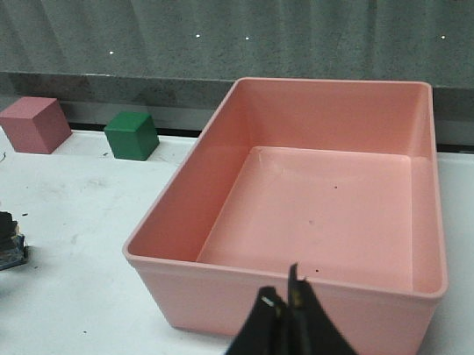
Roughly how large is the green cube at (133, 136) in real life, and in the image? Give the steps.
True span ≈ 6.8 cm
Edges: (106, 136), (157, 136)
Span in pixels = 157 − 106 = 51 px
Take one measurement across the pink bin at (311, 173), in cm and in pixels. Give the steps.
True span ≈ 23.8 cm
Edges: (146, 216), (440, 223)
Span in pixels = √((440 − 146)² + (223 − 216)²) = 294 px
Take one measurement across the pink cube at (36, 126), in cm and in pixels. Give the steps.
True span ≈ 9.2 cm
Edges: (21, 98), (50, 152)
Span in pixels = √((50 − 21)² + (152 − 98)²) = 61 px
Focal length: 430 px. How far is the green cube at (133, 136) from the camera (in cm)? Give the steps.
Depth = focal length × true span ÷ span in pixels = 430 × 6.8 ÷ 51 = 57.3 cm
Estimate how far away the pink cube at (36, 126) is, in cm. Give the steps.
Depth = focal length × true span ÷ span in pixels = 430 × 9.2 ÷ 61 = 64.9 cm
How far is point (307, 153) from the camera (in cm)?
59.4
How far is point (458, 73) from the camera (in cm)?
54.6
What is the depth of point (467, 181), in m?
0.531
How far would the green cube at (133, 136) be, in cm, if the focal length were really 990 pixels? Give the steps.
Depth = focal length × true span ÷ span in pixels = 990 × 6.8 ÷ 51 = 132.0 cm
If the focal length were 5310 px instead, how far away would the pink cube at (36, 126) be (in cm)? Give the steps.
Depth = focal length × true span ÷ span in pixels = 5310 × 9.2 ÷ 61 = 800.9 cm
